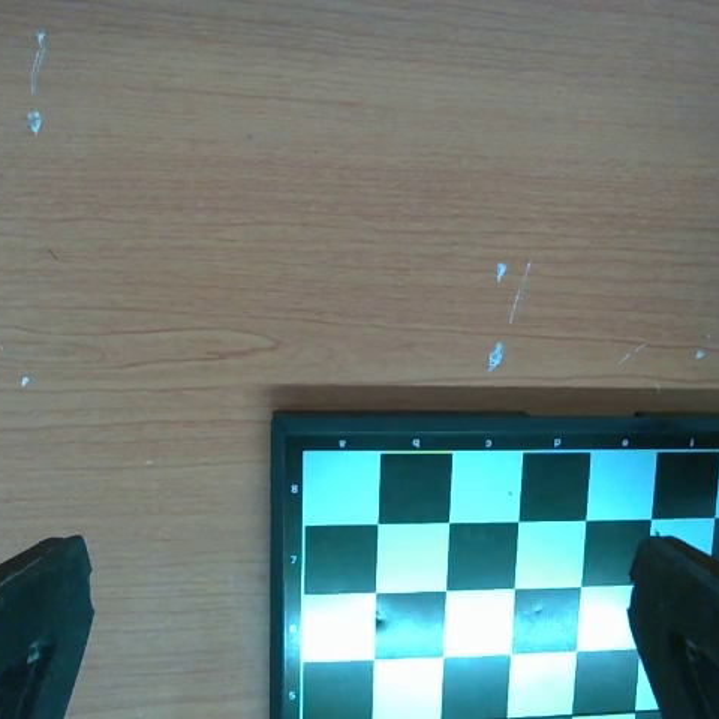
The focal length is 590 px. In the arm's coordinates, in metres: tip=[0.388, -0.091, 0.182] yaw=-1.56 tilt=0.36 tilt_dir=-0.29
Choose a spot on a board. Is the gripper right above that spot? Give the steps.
Board: at (450, 560)
Where the gripper would land: (320, 413)
Error right in the image: about 0.056 m
Error up in the image: about -0.067 m
Image right, in the arm's axes = (cos(yaw), sin(yaw)) = (cos(-1.56), sin(-1.56)) = (0.011, -1.000)
Image up, in the arm's axes = (-sin(yaw), cos(yaw)) = (1.000, 0.011)
Move = error right * image right + error up * image up = 0.056 * (0.011, -1.000) + (-0.067) * (1.000, 0.011) = (-0.066, -0.057) m
Target = tip + move = (0.388, -0.091) + (-0.066, -0.057) = (0.322, -0.148) m
Distance to move = sqrt((-0.066)^2 + (-0.057)^2) = 0.087 m
Lined up (within 0.02 m)? 0.087 >= 0.02, so no
